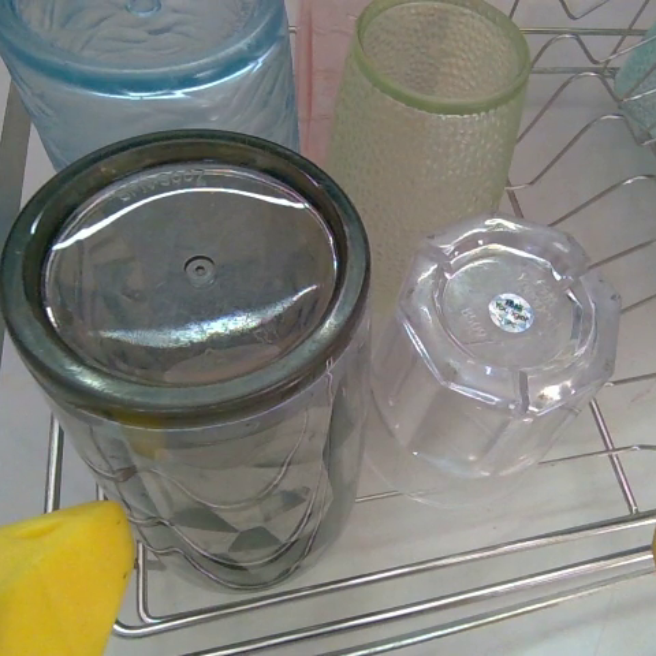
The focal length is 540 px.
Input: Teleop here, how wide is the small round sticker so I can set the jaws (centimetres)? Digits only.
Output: 1.3
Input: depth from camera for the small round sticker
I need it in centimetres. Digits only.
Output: 15.6
